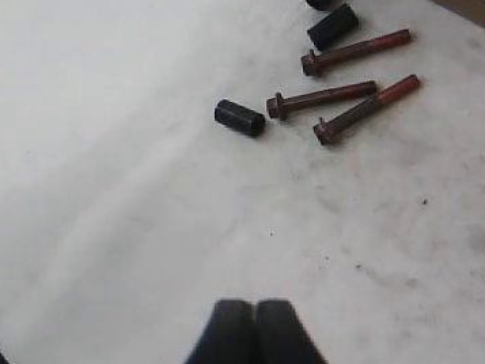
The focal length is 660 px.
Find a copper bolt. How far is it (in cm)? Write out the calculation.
Location: (314, 63)
Opposite edges: (303, 66), (408, 30)
Span in the image = sqrt((408 - 303)^2 + (66 - 30)^2) = 111 px
True span: about 7.3 cm
Distance = focal length * true span / span in the image = 660 * 7.3 / 111 = 43.4 cm
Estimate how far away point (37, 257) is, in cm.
50.1
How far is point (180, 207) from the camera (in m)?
0.466
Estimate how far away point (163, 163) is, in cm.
48.7
